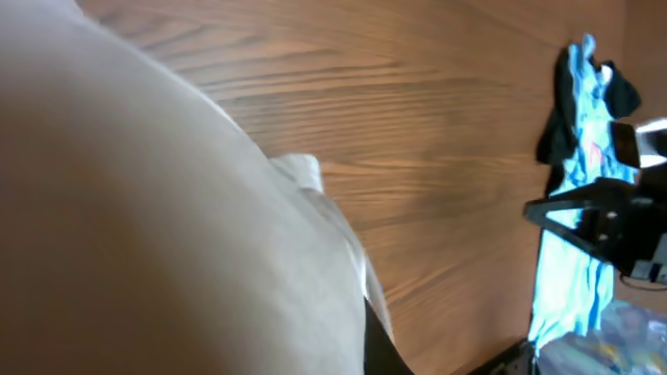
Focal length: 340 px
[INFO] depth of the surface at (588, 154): 71 cm.
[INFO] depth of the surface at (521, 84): 58 cm.
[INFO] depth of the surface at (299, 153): 35 cm.
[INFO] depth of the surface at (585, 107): 68 cm.
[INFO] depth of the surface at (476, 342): 58 cm.
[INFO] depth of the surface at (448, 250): 51 cm.
